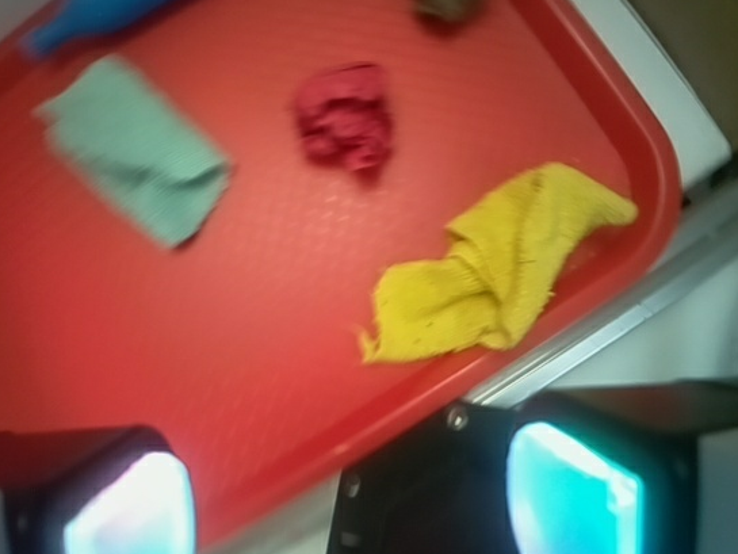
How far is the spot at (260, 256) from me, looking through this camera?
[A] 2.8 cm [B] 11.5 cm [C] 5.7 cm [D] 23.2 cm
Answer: D
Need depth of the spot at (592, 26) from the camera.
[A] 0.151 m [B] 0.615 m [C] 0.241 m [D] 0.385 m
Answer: C
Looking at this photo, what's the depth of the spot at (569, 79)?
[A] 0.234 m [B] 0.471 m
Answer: A
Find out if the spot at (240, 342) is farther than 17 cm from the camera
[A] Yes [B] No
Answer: A
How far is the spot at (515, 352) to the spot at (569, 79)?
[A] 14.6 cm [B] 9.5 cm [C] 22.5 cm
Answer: A
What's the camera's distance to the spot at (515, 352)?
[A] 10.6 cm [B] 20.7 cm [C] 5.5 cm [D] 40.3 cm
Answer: B
